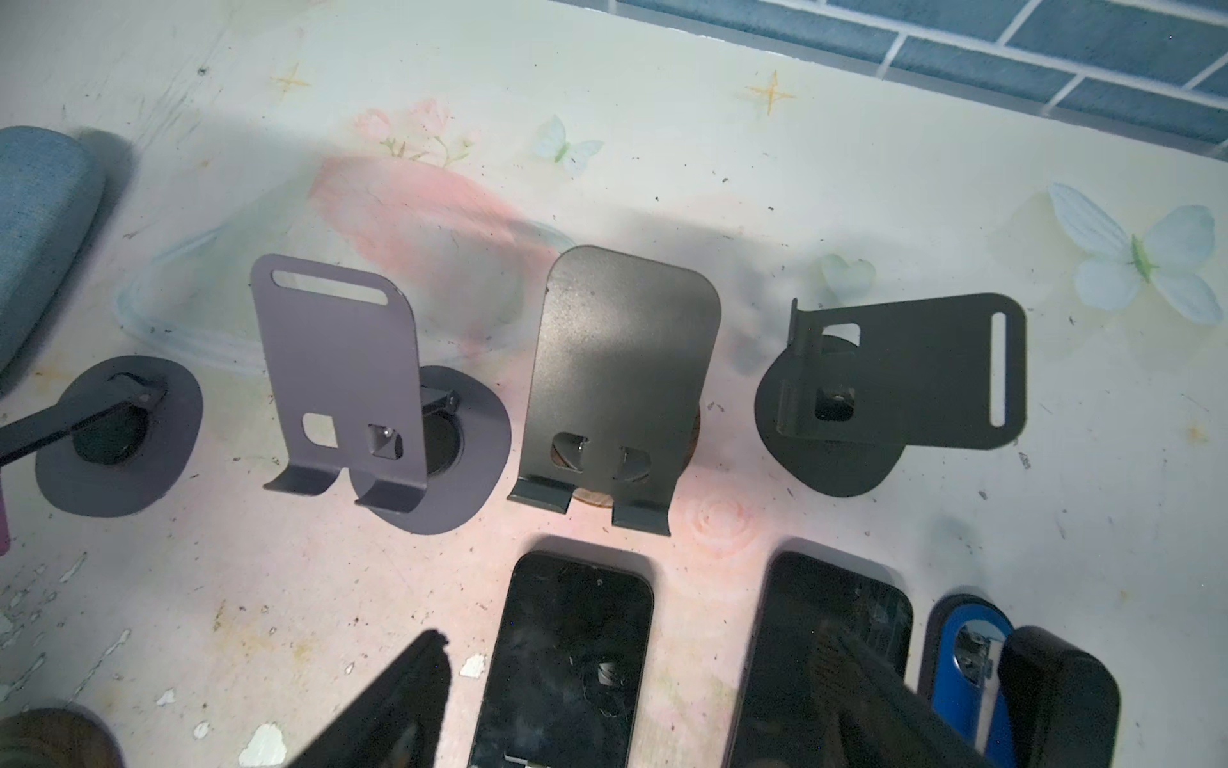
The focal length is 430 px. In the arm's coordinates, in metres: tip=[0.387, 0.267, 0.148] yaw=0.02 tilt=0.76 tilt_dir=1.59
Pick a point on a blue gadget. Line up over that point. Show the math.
Blue gadget: at (963, 664)
Going straight down, the gripper lands at: (621, 587)
Gap right in the image ≈ 0.163 m
Gap up in the image ≈ -0.034 m
Image right, in the arm's axes = (cos(yaw), sin(yaw)) = (cos(0.02), sin(0.02)) = (1.000, 0.020)
Image up, in the arm's axes = (-sin(yaw), cos(yaw)) = (-0.020, 1.000)
Move = gap right · image right + gap up · image up = 0.163 · (1.000, 0.020) + (-0.034) · (-0.020, 1.000) = (0.164, -0.031) m
Target = tip + move = (0.387, 0.267) + (0.164, -0.031) = (0.551, 0.236) m
Distance to move = √(0.164² + (-0.031)²) = 0.167 m
Lined up before moving (within 0.02 m)? 0.167 ≥ 0.02, so no
